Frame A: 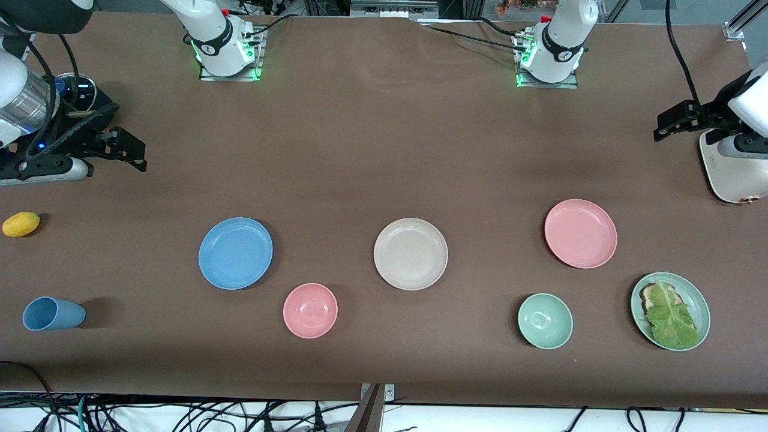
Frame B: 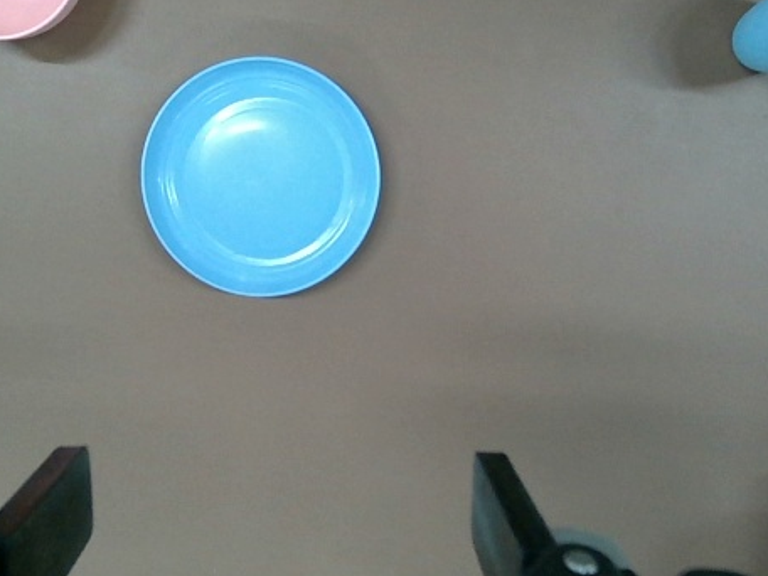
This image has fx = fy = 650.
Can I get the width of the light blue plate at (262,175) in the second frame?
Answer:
20.2 centimeters
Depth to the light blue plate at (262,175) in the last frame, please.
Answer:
56.0 centimeters
